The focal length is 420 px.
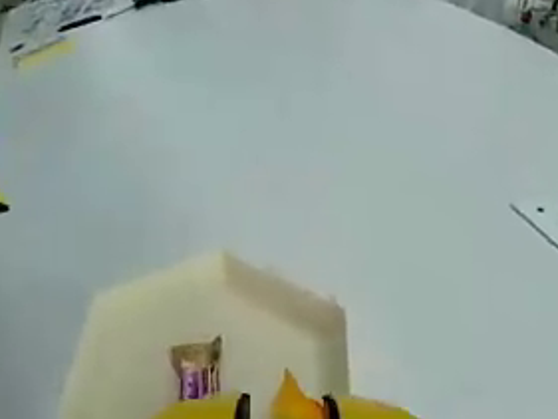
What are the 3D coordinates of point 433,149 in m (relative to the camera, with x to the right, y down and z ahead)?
(0.191, -0.074, 0.492)

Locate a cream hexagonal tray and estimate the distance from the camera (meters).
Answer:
(120, 368), 0.287 meters

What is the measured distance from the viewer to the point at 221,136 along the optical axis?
51.6 centimetres

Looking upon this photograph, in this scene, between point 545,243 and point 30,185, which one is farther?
point 30,185

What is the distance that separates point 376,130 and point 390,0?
67.7 centimetres

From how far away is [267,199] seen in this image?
0.431 meters

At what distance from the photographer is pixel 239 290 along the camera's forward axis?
33.5cm

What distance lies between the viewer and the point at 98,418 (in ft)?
0.834

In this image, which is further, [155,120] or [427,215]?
[155,120]

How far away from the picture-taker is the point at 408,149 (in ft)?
1.615

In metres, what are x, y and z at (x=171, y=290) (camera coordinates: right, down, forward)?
(-0.087, 0.066, 0.327)

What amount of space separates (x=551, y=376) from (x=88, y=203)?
1.587 ft

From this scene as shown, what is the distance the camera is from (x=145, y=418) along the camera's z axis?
0.857ft

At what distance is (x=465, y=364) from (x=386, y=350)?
0.066 meters

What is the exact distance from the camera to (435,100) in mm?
586

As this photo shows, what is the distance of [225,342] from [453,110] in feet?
1.522

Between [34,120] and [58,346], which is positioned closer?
[58,346]

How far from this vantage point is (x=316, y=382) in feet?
0.919

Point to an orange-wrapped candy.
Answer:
(294, 412)
